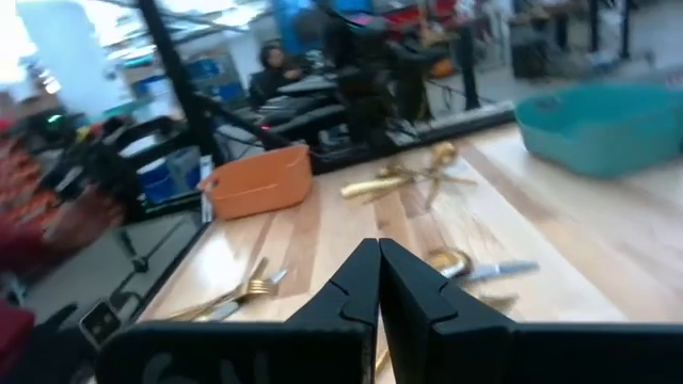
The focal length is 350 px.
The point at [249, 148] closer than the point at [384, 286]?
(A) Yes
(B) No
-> (B)
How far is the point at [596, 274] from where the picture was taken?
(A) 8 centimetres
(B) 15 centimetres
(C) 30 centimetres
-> (C)
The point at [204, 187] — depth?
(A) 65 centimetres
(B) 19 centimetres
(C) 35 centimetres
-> (A)
